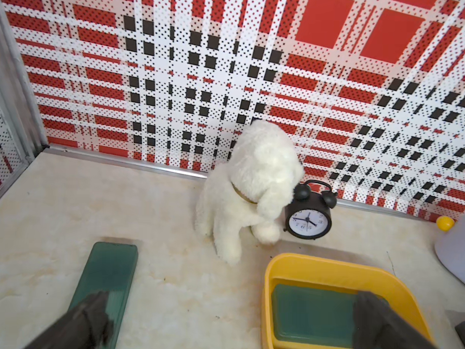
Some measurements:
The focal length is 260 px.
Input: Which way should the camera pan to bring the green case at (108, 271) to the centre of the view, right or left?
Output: left
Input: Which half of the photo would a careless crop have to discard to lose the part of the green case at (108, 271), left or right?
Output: left
